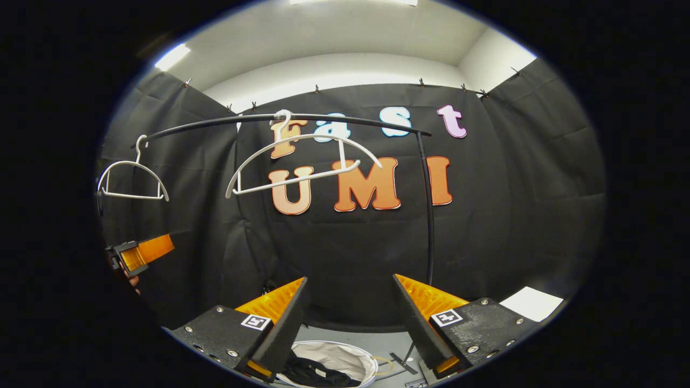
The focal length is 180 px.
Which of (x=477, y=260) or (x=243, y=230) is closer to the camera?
(x=477, y=260)

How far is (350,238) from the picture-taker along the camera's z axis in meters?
0.941

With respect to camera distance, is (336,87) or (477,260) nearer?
(477,260)

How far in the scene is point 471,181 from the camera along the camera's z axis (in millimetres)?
816

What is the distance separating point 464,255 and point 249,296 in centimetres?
148.6

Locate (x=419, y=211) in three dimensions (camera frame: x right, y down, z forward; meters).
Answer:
(0.400, 0.084, 0.881)

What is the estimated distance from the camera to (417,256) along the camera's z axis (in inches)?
33.73

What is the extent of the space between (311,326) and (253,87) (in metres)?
2.575

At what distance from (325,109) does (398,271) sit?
131.0 cm

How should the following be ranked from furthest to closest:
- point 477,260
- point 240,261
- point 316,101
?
1. point 316,101
2. point 240,261
3. point 477,260

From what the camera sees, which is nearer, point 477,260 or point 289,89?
point 477,260

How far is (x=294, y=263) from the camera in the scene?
39.83 inches

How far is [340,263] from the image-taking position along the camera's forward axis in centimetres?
94.2

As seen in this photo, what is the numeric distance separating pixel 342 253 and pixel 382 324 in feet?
2.310

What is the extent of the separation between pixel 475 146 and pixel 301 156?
3.726 ft

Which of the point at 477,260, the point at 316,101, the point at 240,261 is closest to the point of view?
the point at 477,260

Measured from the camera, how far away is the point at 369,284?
2.959ft

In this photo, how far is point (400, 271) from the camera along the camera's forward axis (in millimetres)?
870

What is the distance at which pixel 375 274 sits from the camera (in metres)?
0.898

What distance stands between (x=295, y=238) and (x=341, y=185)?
474mm

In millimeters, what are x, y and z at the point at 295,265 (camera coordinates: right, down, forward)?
(-330, 497, 1009)

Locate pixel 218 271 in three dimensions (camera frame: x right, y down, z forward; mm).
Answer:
(-845, 554, 800)

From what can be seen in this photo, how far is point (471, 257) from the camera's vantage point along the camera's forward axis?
2.580 feet
